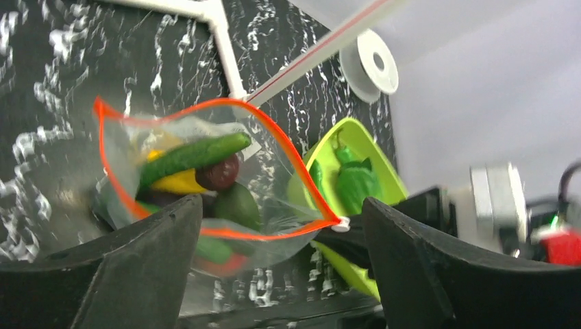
What depth would a depth sensor at the camera report for the spot at column 316, row 304?
1: 39.4 cm
2: 56.9 cm
2: 56.9 cm
Could you work out the distance between the spot at column 84, row 225 and the spot at column 316, row 304?
1: 41.8 cm
2: 10.6 cm
3: 21.1 cm
1: 41.8 cm
What's the distance from my viewpoint to the spot at column 96, row 297?
1: 6.8 cm
2: 2.7 cm
3: 1.7 cm
4: 4.3 cm
1: 6.8 cm
Depth estimate for the spot at column 168, row 197, please.
1: 33.1 cm
2: 9.0 cm
3: 17.3 cm
4: 63.4 cm
1: 33.1 cm
Camera-to-spot at column 544, row 196 range?
1: 67.5 cm
2: 94.8 cm
1: 67.5 cm
Estimate how far from the lens the spot at column 491, row 231 is.
1: 19.7 cm
2: 2.9 cm
3: 5.5 cm
4: 10.4 cm
1: 19.7 cm
Given the spot at column 84, row 225 and the spot at column 511, row 59, return the one farther from the camera.
1: the spot at column 84, row 225
2: the spot at column 511, row 59
2: the spot at column 511, row 59
